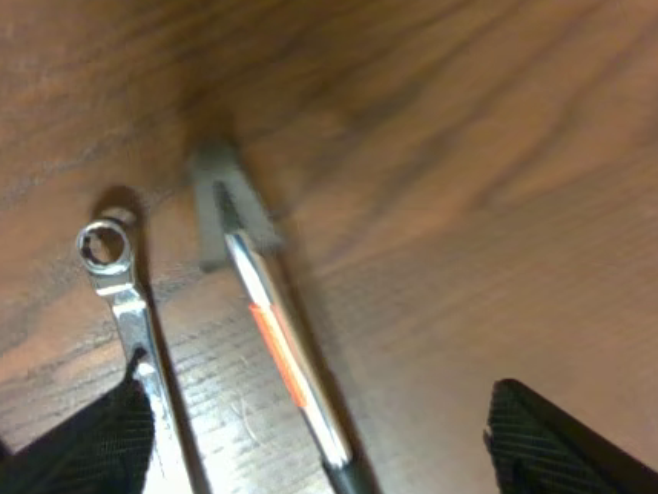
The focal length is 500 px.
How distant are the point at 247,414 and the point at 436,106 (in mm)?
118

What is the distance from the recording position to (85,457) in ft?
0.22

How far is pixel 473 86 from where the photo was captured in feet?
0.52

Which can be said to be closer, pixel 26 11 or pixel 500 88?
pixel 26 11

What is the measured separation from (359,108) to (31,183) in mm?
101

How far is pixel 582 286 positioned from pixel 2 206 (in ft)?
0.62

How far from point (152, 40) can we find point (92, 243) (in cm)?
6.3

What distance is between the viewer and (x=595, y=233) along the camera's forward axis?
0.17 metres

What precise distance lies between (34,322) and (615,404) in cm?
20.4

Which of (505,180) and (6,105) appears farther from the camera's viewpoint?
(505,180)

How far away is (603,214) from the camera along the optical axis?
17.4 centimetres

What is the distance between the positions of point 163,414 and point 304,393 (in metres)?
0.05

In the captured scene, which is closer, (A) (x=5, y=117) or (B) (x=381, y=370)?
(A) (x=5, y=117)

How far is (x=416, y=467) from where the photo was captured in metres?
0.18

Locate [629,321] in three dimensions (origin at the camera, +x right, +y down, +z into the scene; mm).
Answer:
(109, 27, 183)

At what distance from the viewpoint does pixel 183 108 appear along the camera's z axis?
147 mm

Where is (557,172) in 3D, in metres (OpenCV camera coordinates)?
(0.077, -0.025, 0.168)

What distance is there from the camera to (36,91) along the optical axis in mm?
139

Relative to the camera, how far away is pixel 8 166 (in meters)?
0.14

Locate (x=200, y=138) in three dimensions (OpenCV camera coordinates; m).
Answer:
(-0.039, -0.033, 0.149)

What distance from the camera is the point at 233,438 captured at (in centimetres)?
16.7
